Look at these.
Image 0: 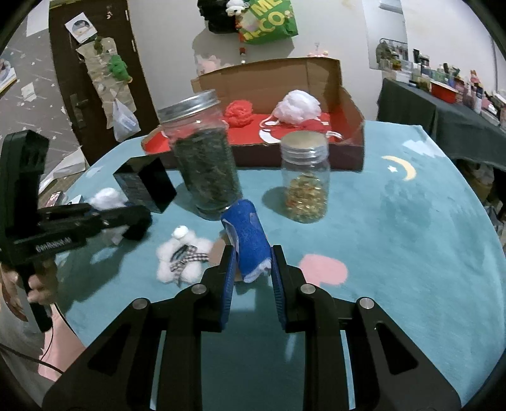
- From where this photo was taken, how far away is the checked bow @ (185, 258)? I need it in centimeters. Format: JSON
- {"estimate_cm": 15.9}
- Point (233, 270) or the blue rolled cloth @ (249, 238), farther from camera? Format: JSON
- {"estimate": "blue rolled cloth @ (249, 238)"}
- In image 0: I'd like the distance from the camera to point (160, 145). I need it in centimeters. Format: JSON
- {"estimate_cm": 34.8}
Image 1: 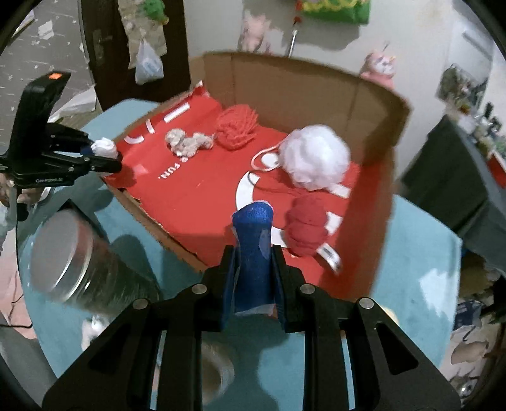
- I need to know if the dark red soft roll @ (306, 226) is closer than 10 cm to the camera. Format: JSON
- {"estimate": false}
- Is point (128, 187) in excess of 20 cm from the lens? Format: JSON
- {"estimate": true}
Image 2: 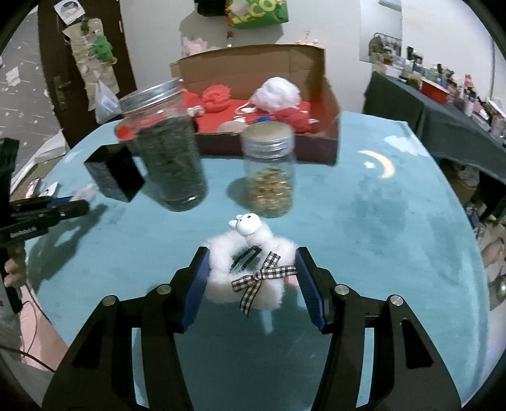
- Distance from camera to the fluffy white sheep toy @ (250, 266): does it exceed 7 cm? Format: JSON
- {"estimate": true}
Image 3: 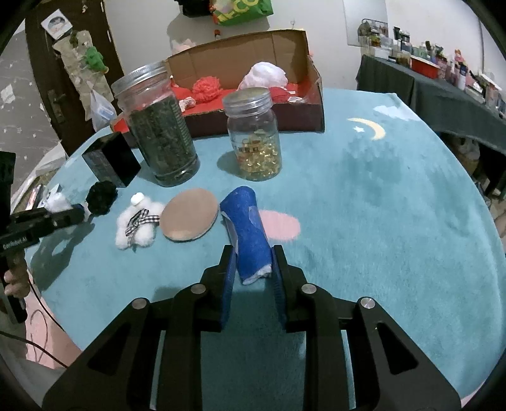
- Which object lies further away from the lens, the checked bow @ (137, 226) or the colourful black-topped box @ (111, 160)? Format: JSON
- {"estimate": "colourful black-topped box"}
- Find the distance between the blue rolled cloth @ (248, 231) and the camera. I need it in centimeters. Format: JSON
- {"estimate_cm": 12.5}
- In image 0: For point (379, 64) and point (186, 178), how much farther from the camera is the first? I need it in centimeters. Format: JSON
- {"estimate_cm": 60.8}
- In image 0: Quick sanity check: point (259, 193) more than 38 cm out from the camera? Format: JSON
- {"estimate": false}
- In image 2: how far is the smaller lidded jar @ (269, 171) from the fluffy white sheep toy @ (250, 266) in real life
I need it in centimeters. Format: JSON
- {"estimate_cm": 7.4}
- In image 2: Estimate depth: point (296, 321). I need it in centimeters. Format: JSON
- {"estimate_cm": 11.5}
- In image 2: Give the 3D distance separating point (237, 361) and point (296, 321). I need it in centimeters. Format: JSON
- {"estimate_cm": 5.0}
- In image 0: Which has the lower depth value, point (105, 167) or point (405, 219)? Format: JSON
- {"estimate": "point (405, 219)"}
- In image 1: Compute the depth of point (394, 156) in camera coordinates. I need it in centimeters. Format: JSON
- {"estimate_cm": 17.9}
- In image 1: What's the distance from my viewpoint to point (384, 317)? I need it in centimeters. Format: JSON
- {"estimate_cm": 5.1}
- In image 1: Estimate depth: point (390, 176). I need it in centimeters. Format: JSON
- {"estimate_cm": 17.0}
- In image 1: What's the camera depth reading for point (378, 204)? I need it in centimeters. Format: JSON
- {"estimate_cm": 17.8}
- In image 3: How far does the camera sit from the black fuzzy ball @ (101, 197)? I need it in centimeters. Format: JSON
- {"estimate_cm": 18.4}
